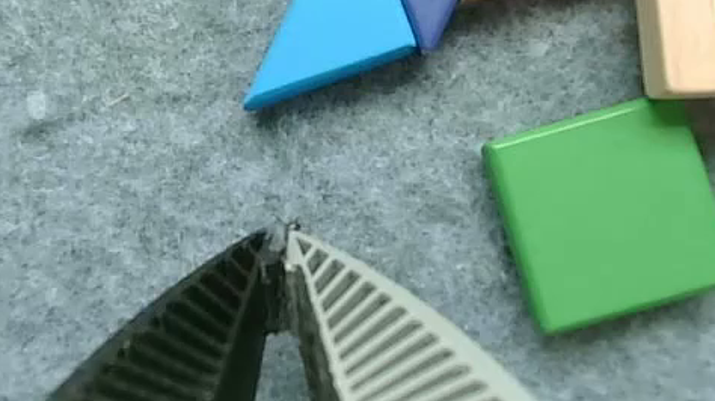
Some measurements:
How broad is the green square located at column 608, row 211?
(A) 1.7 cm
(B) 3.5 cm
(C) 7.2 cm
B
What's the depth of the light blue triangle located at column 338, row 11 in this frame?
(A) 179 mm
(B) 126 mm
B
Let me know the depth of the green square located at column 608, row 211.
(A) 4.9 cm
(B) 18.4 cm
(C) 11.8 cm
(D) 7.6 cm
C
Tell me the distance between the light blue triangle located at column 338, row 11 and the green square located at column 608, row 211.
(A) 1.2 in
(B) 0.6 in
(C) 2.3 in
C
